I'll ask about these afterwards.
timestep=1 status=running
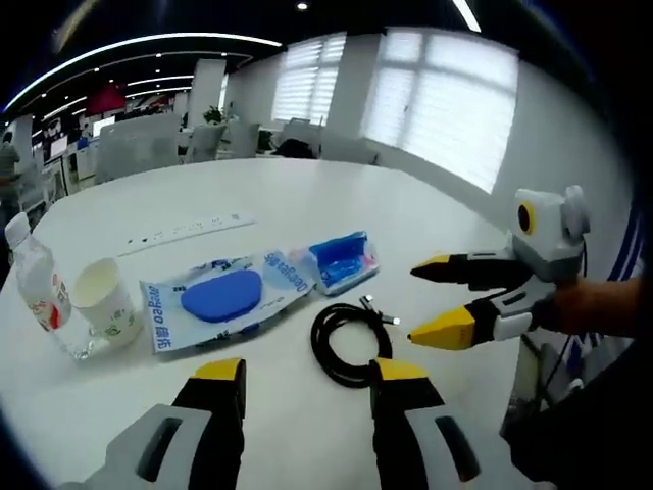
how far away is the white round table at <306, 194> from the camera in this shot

0.575 metres

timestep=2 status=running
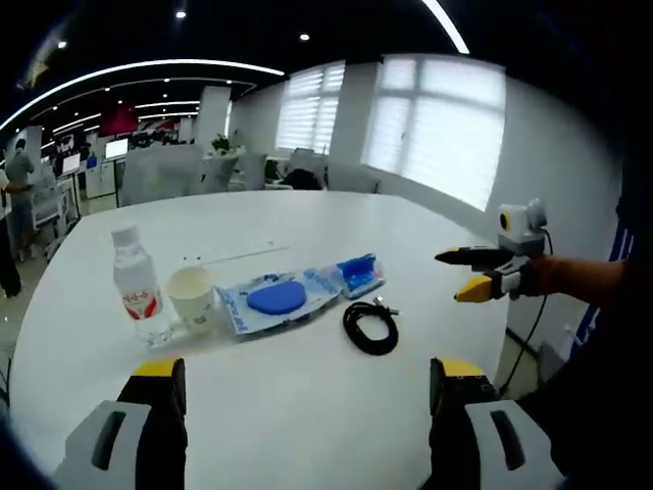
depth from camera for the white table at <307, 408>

0.220 metres

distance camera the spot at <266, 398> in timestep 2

0.224 metres

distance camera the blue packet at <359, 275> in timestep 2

0.471 metres

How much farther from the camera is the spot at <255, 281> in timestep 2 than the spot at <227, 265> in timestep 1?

0.096 metres

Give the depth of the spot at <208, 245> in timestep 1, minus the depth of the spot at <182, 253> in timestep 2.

-0.112 metres

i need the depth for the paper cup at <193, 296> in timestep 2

0.246 metres

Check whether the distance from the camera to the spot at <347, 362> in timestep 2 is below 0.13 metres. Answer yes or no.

no

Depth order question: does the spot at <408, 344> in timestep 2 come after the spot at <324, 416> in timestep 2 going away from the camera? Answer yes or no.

yes

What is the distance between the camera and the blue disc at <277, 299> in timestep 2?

0.367 metres

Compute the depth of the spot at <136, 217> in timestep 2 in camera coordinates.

0.602 metres

